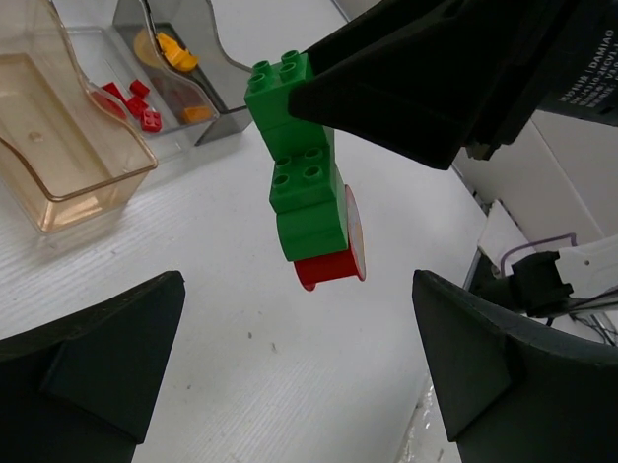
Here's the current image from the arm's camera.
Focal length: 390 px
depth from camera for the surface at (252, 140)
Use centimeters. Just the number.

45

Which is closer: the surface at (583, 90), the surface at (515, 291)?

surface at (583, 90)

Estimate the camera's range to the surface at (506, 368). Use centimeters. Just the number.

8

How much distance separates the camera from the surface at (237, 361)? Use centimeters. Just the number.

34

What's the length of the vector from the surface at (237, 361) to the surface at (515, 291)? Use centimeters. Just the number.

43

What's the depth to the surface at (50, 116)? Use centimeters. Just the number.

32

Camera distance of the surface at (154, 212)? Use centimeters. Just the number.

34

